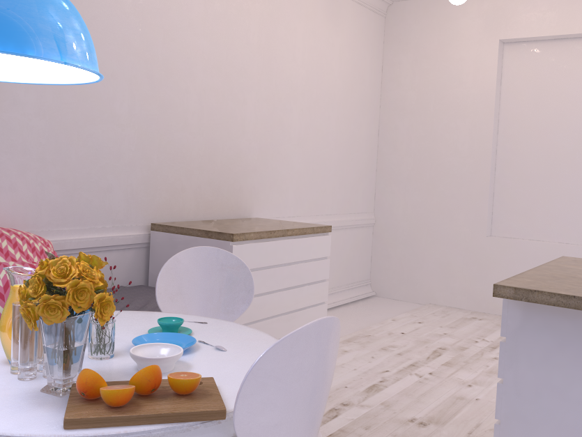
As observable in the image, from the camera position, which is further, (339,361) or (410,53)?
(410,53)

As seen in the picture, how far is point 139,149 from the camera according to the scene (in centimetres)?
370

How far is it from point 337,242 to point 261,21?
2141 millimetres

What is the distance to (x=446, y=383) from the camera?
3.65 metres

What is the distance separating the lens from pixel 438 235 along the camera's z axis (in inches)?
231

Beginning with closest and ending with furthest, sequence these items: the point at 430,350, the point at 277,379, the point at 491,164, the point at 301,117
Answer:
the point at 277,379
the point at 430,350
the point at 301,117
the point at 491,164

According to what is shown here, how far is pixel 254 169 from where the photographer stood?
4606 mm

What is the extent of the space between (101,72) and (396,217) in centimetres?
349

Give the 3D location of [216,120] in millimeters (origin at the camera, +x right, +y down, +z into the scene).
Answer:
(-510, -668, 4222)

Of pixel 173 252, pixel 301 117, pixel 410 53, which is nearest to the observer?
pixel 173 252

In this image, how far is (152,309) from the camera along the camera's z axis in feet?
10.2

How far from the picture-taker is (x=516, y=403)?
2.26 metres

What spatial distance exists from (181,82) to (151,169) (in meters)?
0.60

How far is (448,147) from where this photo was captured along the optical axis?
5771 millimetres

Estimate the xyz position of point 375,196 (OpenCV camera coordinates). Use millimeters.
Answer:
(854, -226, 6235)

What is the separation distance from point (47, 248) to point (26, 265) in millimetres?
267

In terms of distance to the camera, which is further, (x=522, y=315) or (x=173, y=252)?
(x=173, y=252)

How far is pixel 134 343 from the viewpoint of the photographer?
191 cm

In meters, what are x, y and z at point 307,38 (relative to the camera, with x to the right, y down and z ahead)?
(0.14, -1.48, 5.03)

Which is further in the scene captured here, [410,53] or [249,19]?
[410,53]

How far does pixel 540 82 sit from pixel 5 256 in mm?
4591

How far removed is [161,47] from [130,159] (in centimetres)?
72

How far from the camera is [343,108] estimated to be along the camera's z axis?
5586mm
